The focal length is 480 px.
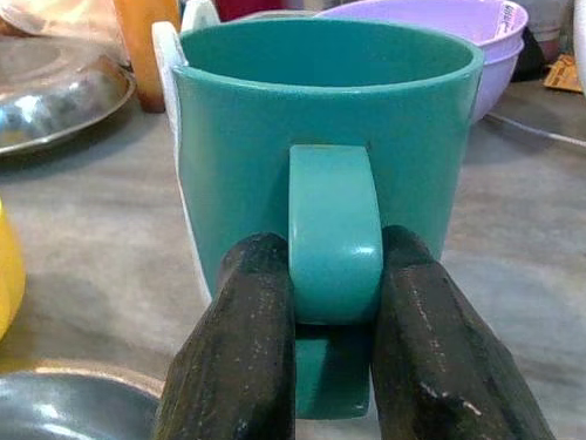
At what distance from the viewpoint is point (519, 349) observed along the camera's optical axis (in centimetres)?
16.8

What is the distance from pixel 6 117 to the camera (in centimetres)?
34.3

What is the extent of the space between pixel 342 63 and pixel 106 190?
208 mm

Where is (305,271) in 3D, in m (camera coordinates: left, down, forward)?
(-0.002, 0.008, 0.075)

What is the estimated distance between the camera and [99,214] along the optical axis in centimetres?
29.6

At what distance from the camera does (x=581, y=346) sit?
0.165 metres

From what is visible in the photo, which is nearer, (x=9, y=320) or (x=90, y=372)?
(x=90, y=372)

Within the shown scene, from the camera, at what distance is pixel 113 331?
206mm

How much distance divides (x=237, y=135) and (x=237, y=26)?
0.076m

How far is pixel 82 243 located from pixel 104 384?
14.3cm

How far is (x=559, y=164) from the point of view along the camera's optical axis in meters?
0.276

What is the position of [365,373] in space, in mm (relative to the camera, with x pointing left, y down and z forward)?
(-13, 28, 86)

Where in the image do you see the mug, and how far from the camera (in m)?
[326,126], 0.097 m

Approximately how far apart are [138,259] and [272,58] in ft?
0.432

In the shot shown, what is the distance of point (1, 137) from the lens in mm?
342

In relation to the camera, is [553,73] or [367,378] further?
[553,73]

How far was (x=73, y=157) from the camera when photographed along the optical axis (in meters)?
0.379
